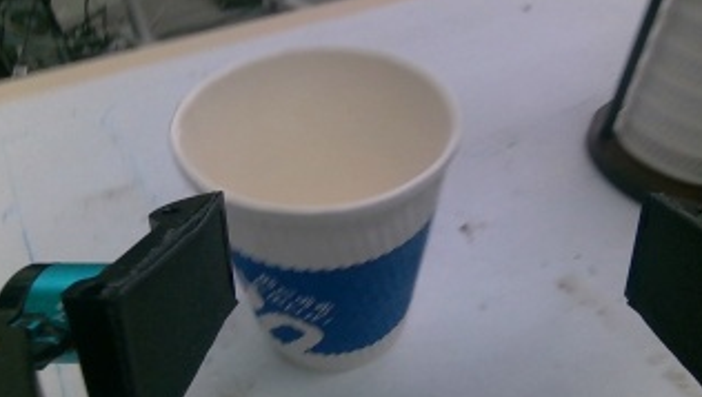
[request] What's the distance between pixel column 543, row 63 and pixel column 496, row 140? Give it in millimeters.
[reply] 111 millimetres
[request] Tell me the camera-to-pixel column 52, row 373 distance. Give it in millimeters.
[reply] 183 millimetres
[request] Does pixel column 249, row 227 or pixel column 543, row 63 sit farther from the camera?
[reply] pixel column 543, row 63
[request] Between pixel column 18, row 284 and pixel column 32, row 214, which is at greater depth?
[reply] pixel column 32, row 214
